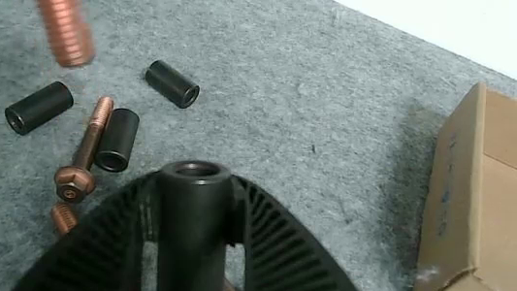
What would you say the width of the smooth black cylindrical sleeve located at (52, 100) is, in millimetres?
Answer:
17 mm
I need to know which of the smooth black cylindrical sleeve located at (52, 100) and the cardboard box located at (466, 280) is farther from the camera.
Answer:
the smooth black cylindrical sleeve
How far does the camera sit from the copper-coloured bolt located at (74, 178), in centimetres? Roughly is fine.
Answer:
21 cm
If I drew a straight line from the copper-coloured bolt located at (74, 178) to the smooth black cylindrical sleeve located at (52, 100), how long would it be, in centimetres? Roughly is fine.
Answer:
6 cm
